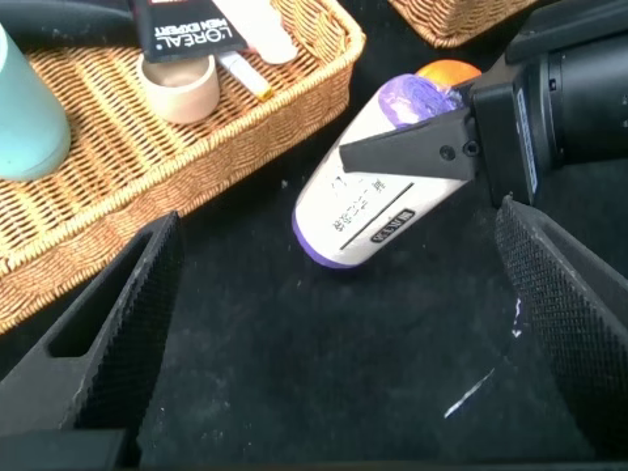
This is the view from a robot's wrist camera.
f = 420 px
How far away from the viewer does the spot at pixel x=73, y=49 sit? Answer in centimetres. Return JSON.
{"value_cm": 34.5}
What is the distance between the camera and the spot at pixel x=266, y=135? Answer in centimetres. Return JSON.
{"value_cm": 30.2}
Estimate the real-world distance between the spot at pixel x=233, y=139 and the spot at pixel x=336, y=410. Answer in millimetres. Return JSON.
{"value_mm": 187}
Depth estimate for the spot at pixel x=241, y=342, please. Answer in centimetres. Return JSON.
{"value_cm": 28.4}
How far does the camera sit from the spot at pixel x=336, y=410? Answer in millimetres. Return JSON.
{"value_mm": 273}
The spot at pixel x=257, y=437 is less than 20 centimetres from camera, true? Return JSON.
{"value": false}
